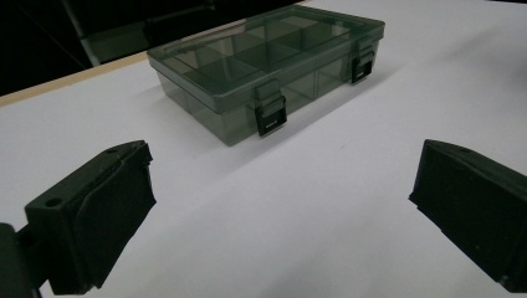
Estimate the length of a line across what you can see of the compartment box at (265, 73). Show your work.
True size ≈ 20.9 cm
Endpoints: (176, 101), (380, 37)
Size in pixels = √((380 - 176)² + (101 - 37)²) = 214 px
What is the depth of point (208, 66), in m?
0.23
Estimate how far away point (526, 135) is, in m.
0.20
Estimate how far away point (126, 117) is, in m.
0.26
